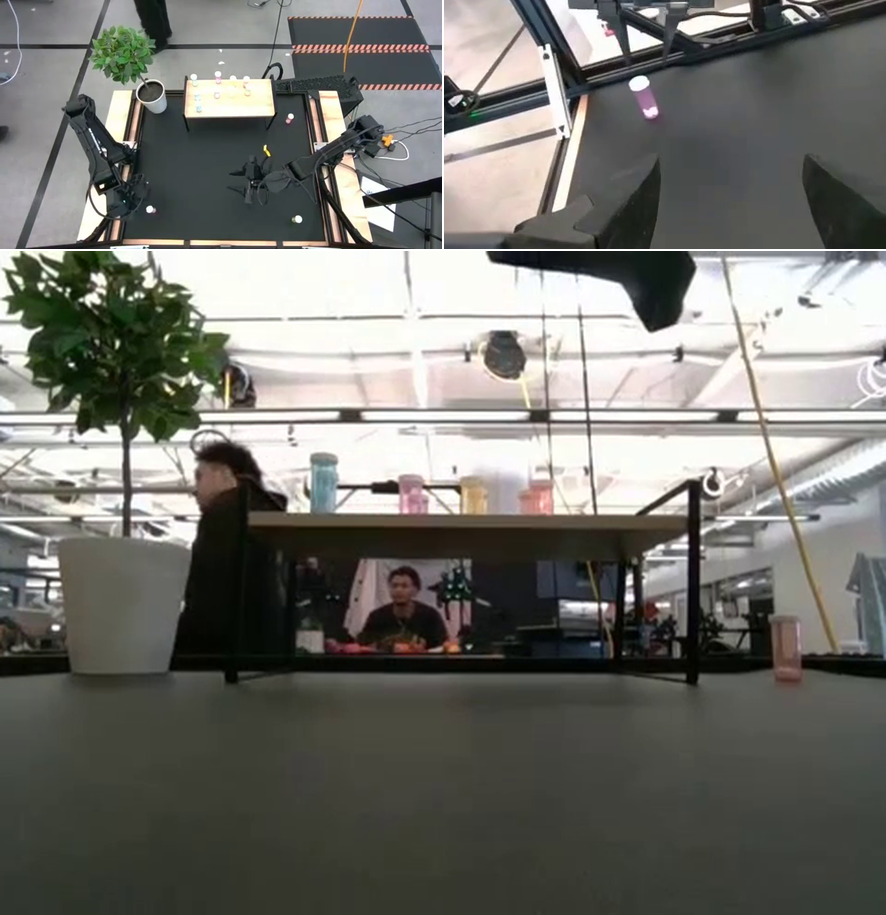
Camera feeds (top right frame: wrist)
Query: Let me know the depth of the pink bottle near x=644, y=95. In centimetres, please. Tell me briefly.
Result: The depth of the pink bottle near x=644, y=95 is 46.5 centimetres.
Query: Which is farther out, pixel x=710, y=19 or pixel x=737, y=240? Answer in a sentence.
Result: Of pixel x=710, y=19 and pixel x=737, y=240, the one with the larger depth is pixel x=710, y=19.
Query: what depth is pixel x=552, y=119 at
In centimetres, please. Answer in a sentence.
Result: The distance between the camera and pixel x=552, y=119 comes out to 56.7 centimetres.
